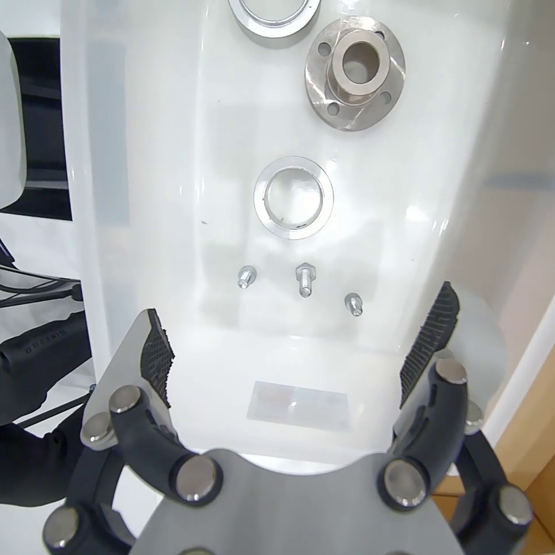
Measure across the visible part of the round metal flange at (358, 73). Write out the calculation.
Physical size: about 5.6 cm
Endpoints: (305, 73), (405, 73)
Size in the image = 405 - 305 = 100 px
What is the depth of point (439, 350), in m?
0.09
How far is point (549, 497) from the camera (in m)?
0.27
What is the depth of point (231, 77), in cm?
15.7
